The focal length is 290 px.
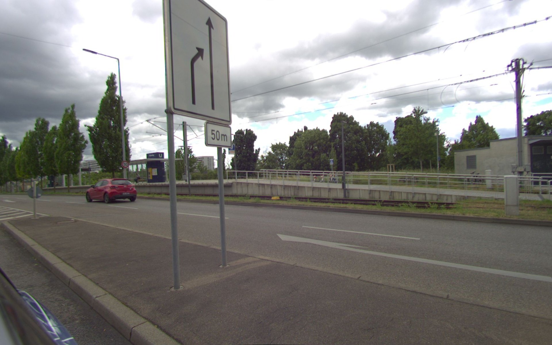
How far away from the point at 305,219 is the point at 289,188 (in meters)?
11.3

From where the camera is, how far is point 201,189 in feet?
87.5

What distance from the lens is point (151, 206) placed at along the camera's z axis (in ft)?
49.3

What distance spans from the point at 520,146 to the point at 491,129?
1981 cm

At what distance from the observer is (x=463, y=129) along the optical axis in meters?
42.2

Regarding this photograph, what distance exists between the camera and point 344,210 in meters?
10.9

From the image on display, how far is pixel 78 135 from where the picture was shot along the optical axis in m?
32.6

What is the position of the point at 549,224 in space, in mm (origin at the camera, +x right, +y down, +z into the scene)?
(7248, 1337, 7477)

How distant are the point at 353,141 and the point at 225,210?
33.7m

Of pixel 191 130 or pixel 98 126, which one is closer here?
pixel 98 126

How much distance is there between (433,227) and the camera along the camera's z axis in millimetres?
7574

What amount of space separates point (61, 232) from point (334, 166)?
3438cm

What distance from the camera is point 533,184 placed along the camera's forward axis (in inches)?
497

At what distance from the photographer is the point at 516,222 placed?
309 inches

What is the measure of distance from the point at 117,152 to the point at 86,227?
1977 centimetres

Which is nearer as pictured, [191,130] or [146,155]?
[191,130]

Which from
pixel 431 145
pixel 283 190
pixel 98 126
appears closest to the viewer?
pixel 283 190

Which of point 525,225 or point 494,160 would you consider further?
point 494,160

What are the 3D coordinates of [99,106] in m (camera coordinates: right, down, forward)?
(-15.11, -5.51, 25.15)

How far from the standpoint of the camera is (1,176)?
56317 mm

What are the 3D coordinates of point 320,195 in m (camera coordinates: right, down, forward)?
(3.22, 1.56, 19.08)

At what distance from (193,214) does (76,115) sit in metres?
30.3

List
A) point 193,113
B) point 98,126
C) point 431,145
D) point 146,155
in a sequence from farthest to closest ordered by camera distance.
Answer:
point 146,155 → point 431,145 → point 98,126 → point 193,113
